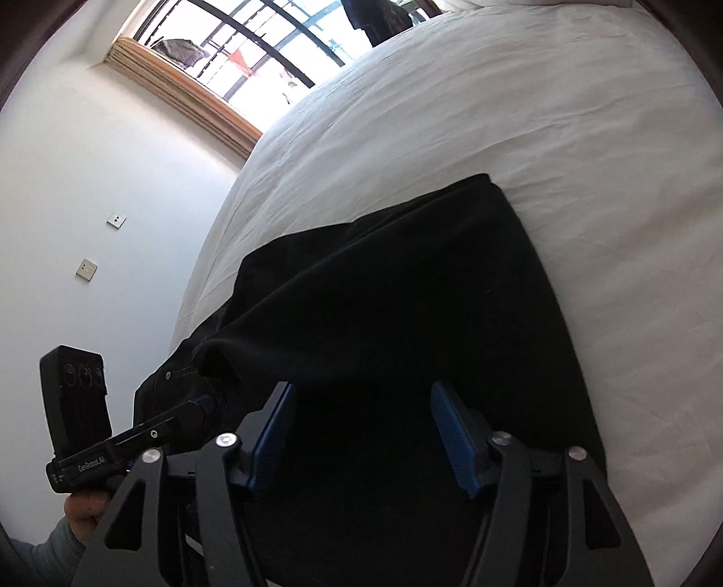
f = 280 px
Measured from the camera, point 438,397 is 10.7 cm away.
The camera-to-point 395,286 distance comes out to 15.1 cm.
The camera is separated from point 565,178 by 11.5 cm.
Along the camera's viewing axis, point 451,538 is 8.3 cm out.
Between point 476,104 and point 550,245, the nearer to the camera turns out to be point 550,245.
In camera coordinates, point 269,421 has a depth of 9.0 cm.
